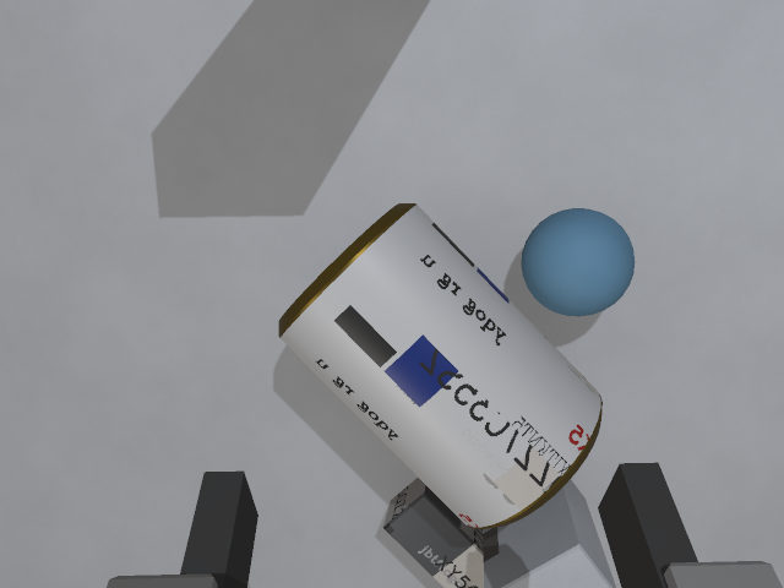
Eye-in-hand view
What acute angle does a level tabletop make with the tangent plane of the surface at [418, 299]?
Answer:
31 degrees.
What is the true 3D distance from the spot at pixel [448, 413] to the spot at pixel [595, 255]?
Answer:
78 millimetres.
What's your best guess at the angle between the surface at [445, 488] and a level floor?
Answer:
41 degrees.
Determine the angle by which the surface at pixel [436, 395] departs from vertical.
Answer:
87 degrees.
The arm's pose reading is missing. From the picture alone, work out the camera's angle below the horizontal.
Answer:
77 degrees.
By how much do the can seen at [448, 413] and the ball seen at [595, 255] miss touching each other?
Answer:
9 millimetres.
